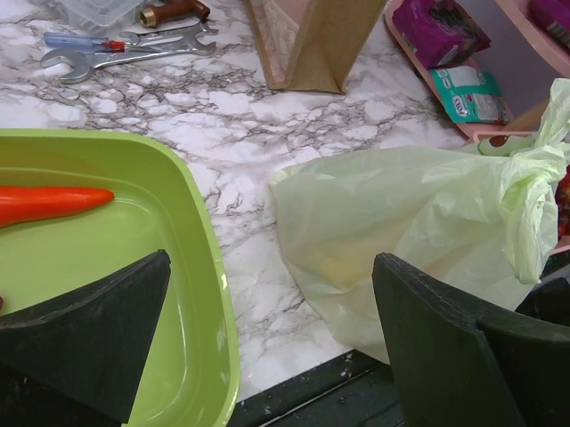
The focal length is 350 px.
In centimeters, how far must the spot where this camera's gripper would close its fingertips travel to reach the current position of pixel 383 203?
17.6

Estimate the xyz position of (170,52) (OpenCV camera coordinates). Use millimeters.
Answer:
(-162, -230, 481)

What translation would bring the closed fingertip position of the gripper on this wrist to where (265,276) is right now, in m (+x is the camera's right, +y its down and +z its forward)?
(-0.018, 0.048, 0.249)

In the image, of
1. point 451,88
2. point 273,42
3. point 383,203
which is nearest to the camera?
point 383,203

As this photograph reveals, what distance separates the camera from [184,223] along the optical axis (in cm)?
33.8

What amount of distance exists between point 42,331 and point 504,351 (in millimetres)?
90

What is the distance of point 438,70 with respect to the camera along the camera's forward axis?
2.155 ft

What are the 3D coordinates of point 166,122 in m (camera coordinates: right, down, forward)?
(-0.152, -0.119, 0.435)

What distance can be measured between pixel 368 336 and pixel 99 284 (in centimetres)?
31.9

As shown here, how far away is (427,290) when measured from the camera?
0.10 meters

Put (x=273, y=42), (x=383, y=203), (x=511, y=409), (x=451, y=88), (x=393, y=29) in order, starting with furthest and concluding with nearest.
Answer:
1. (x=393, y=29)
2. (x=451, y=88)
3. (x=273, y=42)
4. (x=383, y=203)
5. (x=511, y=409)

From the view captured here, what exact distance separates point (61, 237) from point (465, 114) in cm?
64.8

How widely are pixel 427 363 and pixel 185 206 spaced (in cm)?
27.8

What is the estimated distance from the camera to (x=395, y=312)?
0.12 metres

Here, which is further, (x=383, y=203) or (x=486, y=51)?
(x=486, y=51)

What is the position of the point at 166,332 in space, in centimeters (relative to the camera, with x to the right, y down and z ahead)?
(-11.5, 11.0, 33.3)

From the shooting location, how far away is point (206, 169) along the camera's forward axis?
0.43m

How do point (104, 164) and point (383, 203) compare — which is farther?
point (104, 164)

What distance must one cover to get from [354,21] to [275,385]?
18.83 inches

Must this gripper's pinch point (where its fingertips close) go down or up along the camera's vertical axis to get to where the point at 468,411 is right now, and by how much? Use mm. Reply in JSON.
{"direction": "down", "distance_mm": 24}

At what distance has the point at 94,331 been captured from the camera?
0.09 metres

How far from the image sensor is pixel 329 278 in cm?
37.8

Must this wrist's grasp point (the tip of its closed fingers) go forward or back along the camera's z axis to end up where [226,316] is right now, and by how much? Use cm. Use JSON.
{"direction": "forward", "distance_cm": 13.4}

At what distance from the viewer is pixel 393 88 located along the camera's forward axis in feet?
2.14

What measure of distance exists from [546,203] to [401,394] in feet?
0.64

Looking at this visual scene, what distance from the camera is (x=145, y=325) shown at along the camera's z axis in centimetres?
12.2
